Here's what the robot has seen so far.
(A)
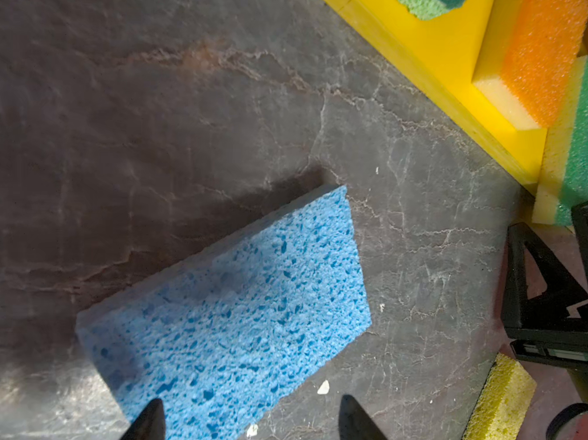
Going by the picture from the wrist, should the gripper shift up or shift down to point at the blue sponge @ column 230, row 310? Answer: up
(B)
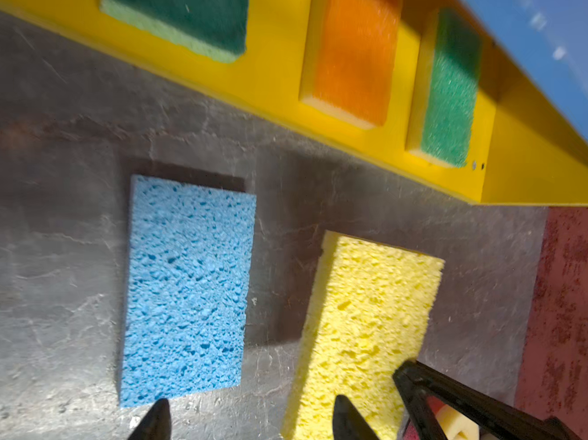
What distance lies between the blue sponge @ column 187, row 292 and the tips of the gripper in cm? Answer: approx. 9.5 centimeters
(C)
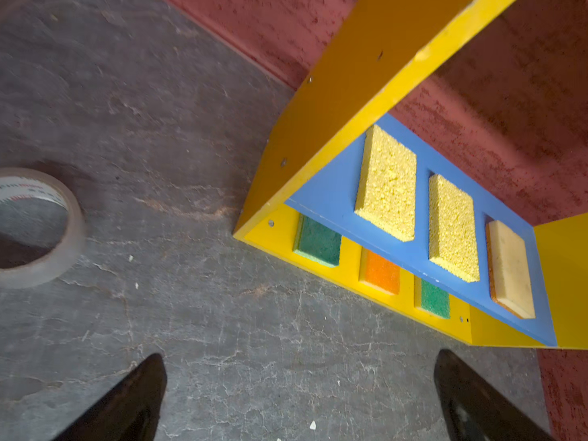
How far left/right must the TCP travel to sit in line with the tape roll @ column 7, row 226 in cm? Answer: 27.7 centimeters left
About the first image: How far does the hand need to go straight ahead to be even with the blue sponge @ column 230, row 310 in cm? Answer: approx. 3.4 centimeters
